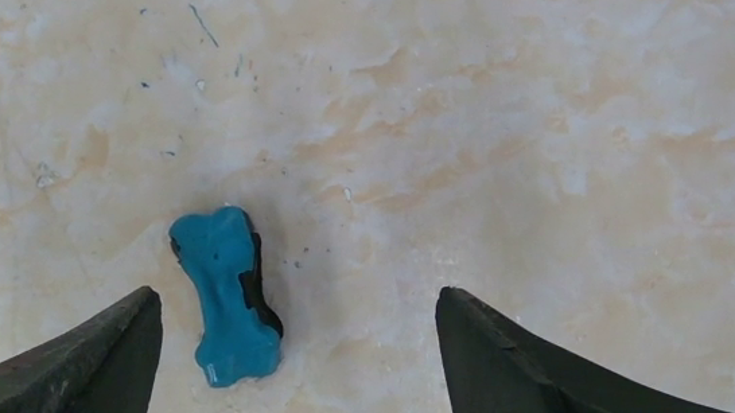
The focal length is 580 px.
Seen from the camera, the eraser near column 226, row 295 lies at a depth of 10 in.
